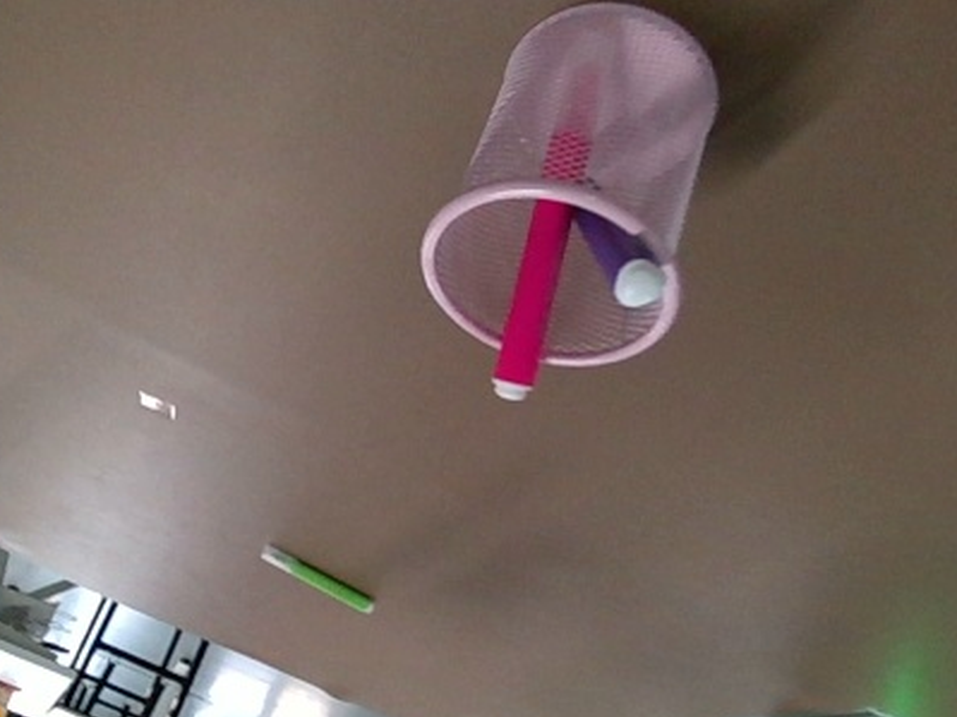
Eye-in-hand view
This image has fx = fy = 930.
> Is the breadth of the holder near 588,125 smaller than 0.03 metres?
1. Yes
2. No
2
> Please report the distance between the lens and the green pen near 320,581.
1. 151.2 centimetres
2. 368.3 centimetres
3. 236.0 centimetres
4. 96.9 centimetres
4
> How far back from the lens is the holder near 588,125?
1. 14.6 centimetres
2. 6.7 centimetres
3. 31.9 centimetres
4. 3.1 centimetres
3
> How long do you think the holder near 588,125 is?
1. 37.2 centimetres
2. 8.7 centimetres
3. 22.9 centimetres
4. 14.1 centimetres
4
